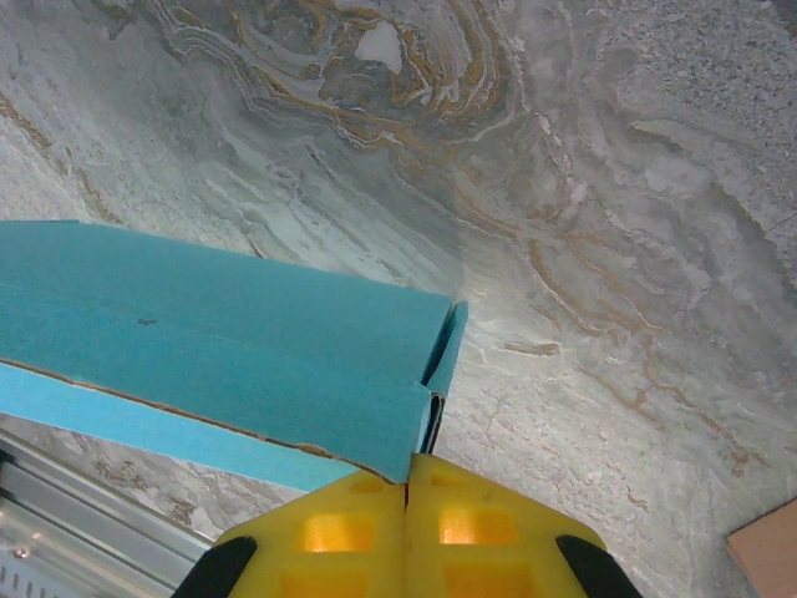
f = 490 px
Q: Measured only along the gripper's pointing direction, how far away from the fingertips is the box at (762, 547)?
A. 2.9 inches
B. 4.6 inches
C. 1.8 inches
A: A. 2.9 inches
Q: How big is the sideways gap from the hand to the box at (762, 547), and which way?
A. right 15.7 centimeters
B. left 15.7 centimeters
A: A. right 15.7 centimeters
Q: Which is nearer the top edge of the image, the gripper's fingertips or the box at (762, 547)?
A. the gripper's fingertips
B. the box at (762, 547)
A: A. the gripper's fingertips
